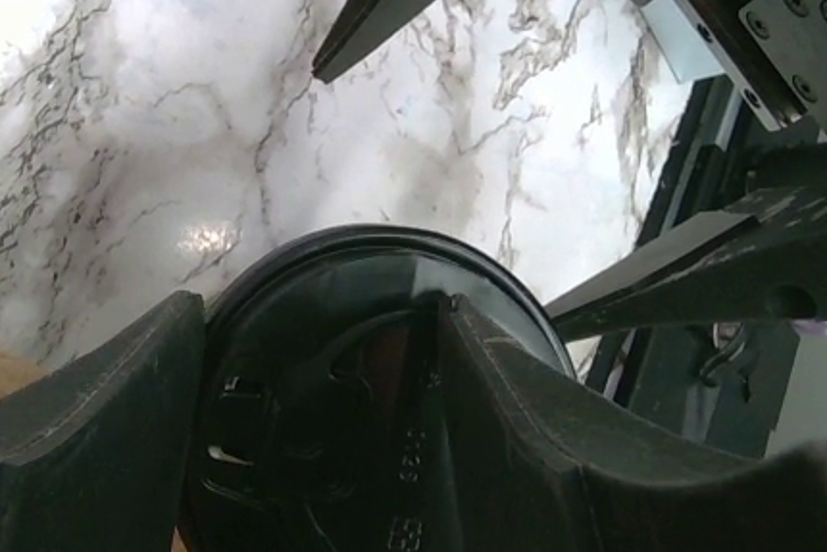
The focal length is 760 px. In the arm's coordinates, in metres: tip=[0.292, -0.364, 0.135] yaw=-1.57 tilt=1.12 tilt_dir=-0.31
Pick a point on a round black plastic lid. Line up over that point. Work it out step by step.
Round black plastic lid: pixel (318, 524)
Where the gripper would land: (319, 311)
Error right in the picture ≈ 0.000 m
Error up in the picture ≈ -0.040 m
Picture right, in the arm's axes = (cos(yaw), sin(yaw)) = (cos(-1.57), sin(-1.57)) = (0.001, -1.000)
Picture up, in the arm's axes = (-sin(yaw), cos(yaw)) = (1.000, 0.001)
Move = error right * picture right + error up * picture up = 0.000 * (0.001, -1.000) + (-0.040) * (1.000, 0.001) = (-0.040, 0.000) m
New position = tip + move = (0.292, -0.364) + (-0.040, 0.000) = (0.252, -0.364) m
Length of the move = sqrt((-0.040)^2 + 0.000^2) = 0.040 m
Lined up to begin with (within 0.02 m)? 0.040 >= 0.02, so no
